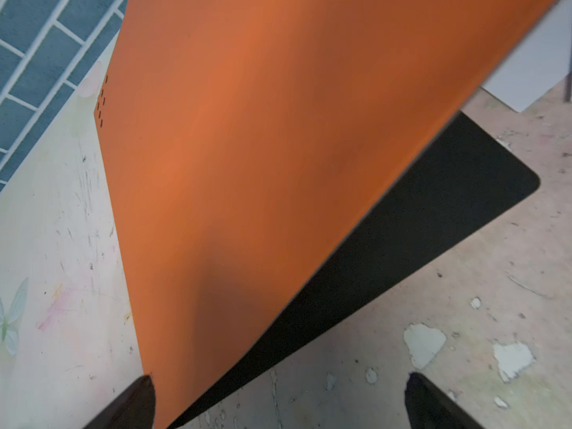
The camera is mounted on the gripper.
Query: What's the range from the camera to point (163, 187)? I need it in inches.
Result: approx. 6.5 in
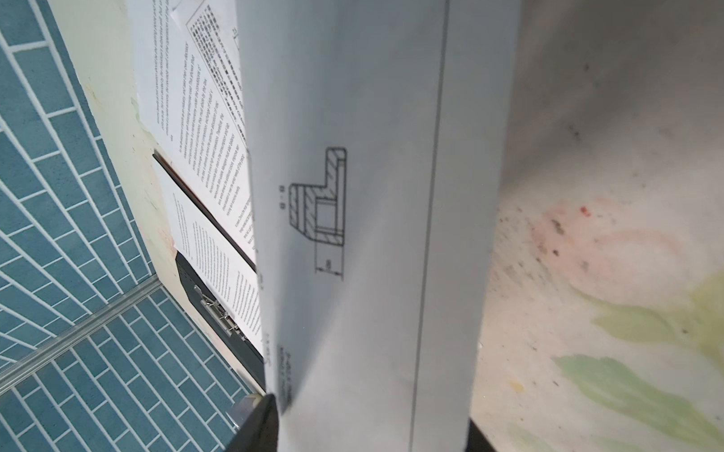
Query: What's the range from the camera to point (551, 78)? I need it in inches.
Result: approx. 3.5 in
